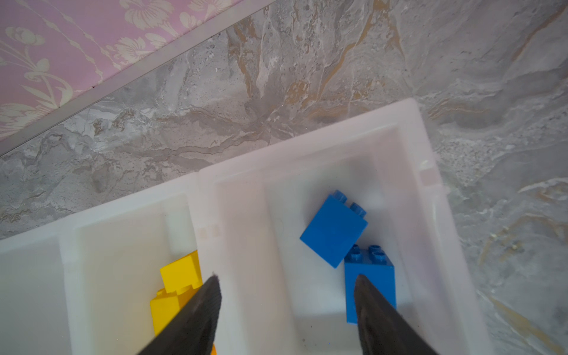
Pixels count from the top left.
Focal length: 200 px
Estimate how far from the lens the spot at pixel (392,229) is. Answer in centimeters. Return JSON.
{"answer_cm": 16.0}
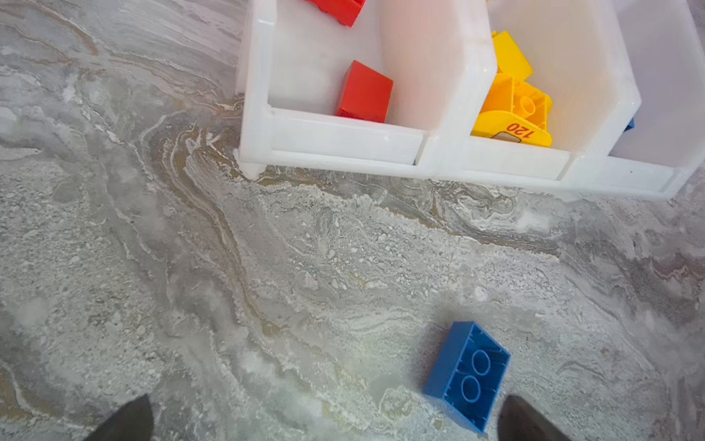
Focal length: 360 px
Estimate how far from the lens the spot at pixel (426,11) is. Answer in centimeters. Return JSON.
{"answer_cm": 22.4}
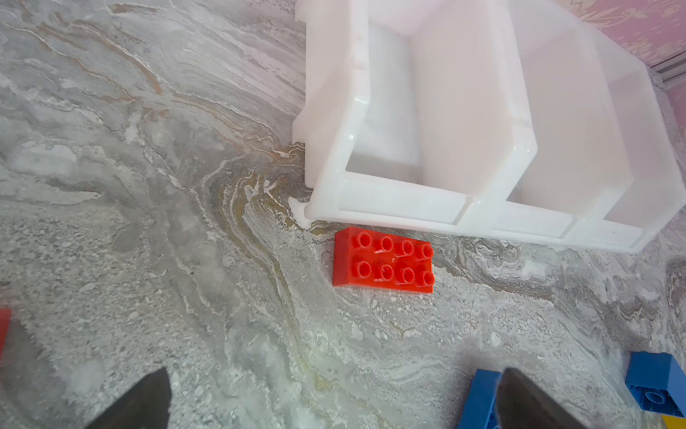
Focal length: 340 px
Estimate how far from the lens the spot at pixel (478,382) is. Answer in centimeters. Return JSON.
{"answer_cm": 24.0}
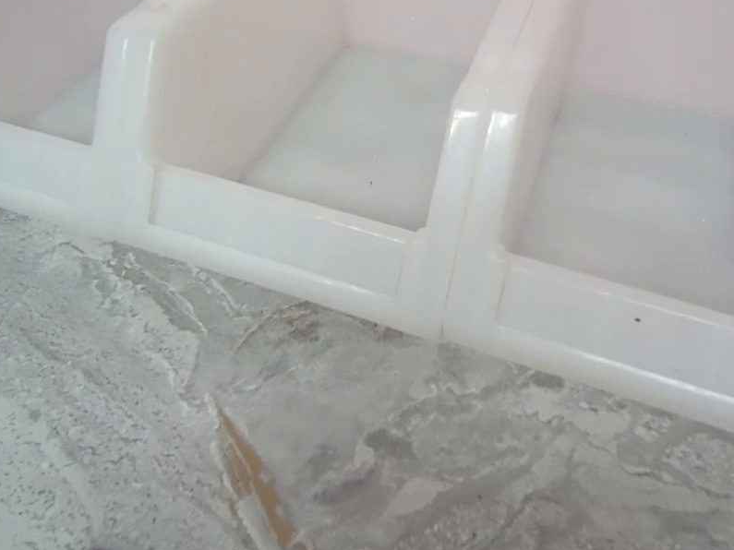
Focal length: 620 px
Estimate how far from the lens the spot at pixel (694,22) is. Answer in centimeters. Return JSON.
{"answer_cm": 25.5}
